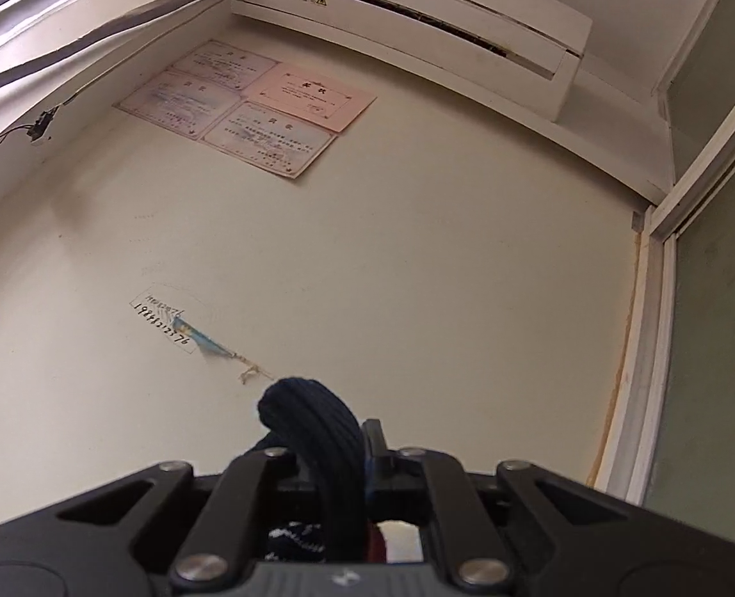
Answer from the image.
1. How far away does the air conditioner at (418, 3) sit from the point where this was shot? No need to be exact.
About 52 centimeters
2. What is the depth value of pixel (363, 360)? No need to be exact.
About 41 centimeters
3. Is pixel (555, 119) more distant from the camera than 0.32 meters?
Yes
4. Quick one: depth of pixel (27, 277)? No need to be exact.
About 39 centimeters
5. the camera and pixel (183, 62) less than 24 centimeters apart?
No
